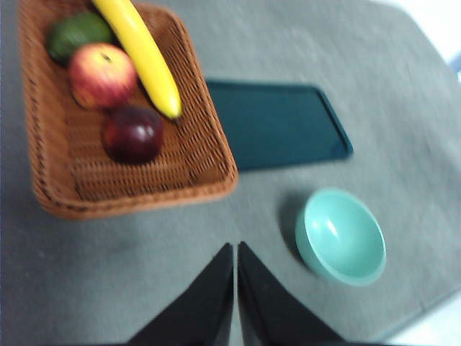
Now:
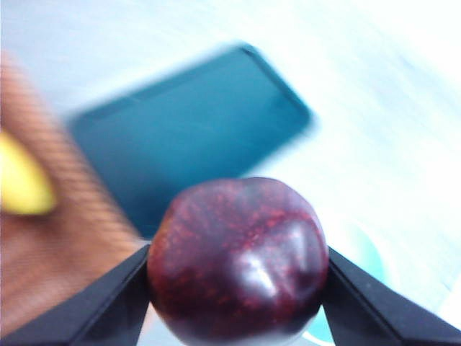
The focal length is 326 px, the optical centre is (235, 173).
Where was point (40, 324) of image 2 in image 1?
on the gripper
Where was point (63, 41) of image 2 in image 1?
[206, 38]
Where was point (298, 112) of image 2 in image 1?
[343, 144]
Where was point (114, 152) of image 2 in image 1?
[217, 110]
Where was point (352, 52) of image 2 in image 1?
[392, 128]
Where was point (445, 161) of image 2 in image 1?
[442, 227]
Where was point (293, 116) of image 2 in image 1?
[339, 145]
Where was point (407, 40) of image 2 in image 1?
[435, 138]
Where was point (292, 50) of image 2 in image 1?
[349, 107]
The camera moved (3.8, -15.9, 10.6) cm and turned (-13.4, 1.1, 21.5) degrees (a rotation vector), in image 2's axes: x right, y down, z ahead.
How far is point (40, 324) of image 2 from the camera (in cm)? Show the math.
Same point in image 1: it moves with the camera, so can't triangulate
Estimated depth ≈ 7.4 cm
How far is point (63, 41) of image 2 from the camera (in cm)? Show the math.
Same point in image 1: (206, 38)
Lens distortion: small
Without the rotation = (206, 38) rotated by (13.4, -1.1, -21.5) degrees = (126, -36)
Shift in y = -36 - 41 = -77 px
Pixels from centre = -36 - 173 = -209 px
Depth = (focal length * move down - pixels from centre * move ahead) / shift = (326 * (-15.9) - (-209) * 10.6) / (-77) = (-5183.4 - (-2215.4)) / (-77) = -2968 / (-77) = 38.5 cm
